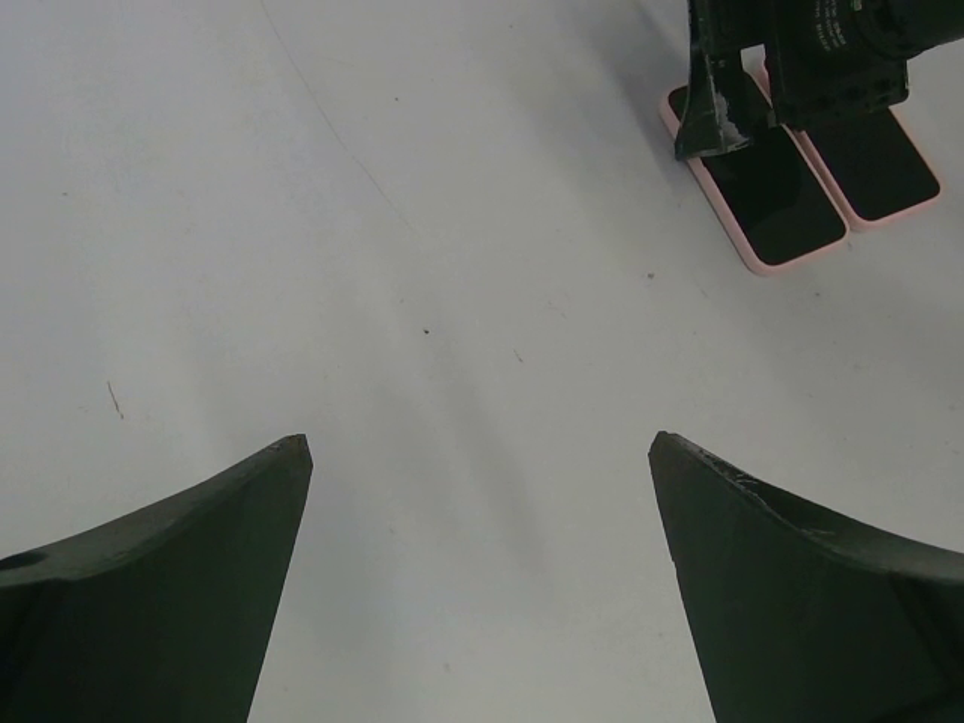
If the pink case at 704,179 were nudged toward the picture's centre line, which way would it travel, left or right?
left
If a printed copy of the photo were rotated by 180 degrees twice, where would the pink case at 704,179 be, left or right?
right
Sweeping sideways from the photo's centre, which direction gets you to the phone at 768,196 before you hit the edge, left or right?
right
